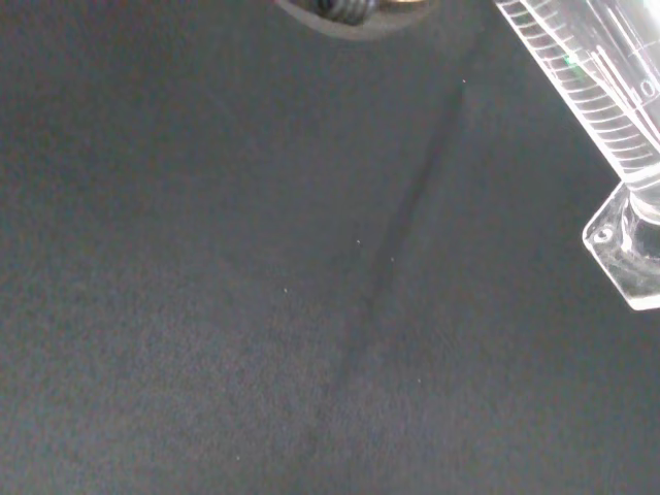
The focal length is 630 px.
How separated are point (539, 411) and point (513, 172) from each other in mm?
126

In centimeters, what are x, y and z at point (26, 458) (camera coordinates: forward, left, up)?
(26.2, 12.6, -8.7)

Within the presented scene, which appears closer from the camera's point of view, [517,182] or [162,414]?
[162,414]

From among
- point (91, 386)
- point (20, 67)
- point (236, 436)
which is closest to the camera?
point (20, 67)

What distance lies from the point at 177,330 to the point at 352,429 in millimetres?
97

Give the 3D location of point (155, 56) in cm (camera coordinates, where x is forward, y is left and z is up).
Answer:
(25.4, 7.1, 7.7)

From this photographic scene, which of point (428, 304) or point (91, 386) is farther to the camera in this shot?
point (428, 304)

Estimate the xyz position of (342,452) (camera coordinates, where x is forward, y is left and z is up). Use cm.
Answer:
(30.3, -0.5, -9.8)

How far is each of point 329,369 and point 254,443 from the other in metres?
0.048

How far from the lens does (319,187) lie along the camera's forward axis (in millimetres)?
281

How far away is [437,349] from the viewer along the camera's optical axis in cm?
30.9

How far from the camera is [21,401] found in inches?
10.16

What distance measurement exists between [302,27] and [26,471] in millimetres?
219

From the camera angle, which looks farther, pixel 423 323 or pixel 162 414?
pixel 423 323

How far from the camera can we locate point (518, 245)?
31.4 cm

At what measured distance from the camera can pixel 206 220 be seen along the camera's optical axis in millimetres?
269

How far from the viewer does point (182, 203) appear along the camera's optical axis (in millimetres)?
265

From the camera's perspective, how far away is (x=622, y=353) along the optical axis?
341 millimetres

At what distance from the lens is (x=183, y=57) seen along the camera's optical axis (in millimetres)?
257

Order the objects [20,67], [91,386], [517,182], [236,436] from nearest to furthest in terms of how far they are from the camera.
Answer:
1. [20,67]
2. [91,386]
3. [236,436]
4. [517,182]

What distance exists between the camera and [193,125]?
262mm

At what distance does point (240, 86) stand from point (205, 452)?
0.530 feet

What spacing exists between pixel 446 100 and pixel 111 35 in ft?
0.478
